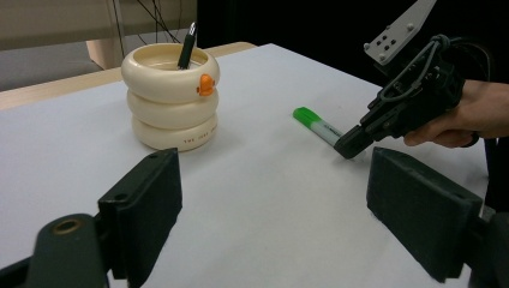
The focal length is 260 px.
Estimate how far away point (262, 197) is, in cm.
26.9
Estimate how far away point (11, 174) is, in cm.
25.1
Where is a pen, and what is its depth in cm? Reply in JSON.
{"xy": [186, 46], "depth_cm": 28.5}
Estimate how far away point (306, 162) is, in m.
0.322
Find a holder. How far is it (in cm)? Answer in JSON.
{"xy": [171, 102], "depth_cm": 26.2}
